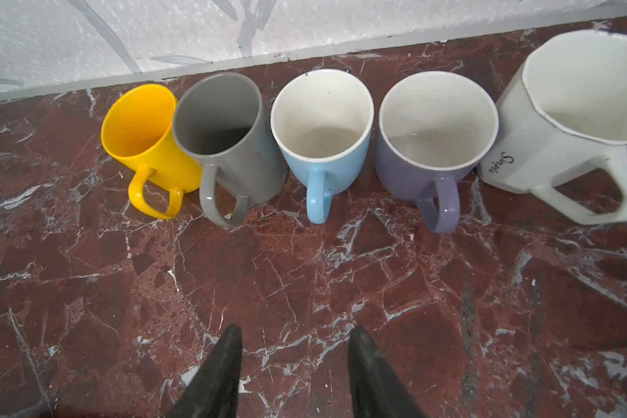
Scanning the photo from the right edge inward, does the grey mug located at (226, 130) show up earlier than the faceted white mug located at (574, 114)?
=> No.
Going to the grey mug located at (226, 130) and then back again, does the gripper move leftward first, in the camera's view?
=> Yes.
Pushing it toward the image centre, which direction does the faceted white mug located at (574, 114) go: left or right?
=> Left.
